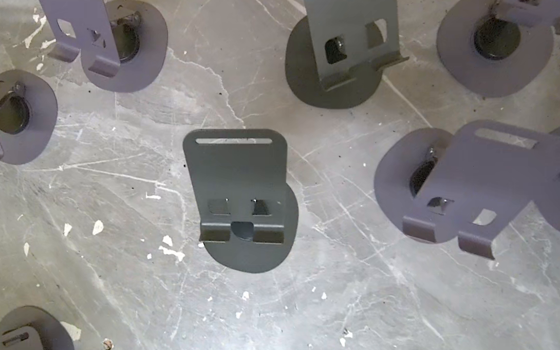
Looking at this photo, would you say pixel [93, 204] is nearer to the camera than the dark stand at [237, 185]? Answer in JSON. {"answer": false}
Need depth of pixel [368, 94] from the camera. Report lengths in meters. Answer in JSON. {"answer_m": 0.316}
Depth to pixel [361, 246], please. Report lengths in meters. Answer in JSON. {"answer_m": 0.300}
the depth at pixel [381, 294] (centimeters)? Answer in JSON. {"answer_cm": 29.6}
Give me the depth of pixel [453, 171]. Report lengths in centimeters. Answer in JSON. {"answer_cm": 23.1}
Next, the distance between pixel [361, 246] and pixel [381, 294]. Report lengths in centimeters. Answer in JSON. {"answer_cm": 3.9}
